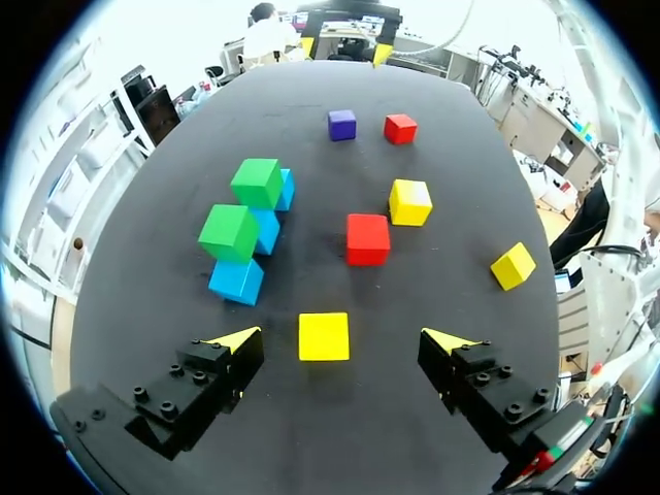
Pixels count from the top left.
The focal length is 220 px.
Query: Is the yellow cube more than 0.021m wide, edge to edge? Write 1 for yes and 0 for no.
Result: 1
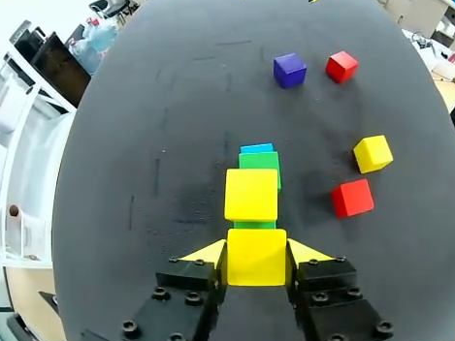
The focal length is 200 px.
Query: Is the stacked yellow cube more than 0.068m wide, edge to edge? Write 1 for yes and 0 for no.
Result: 0
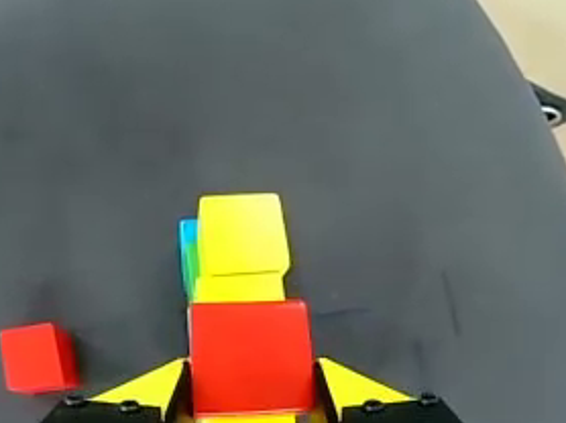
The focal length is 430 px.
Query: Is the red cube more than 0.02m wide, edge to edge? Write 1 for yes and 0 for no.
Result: 1
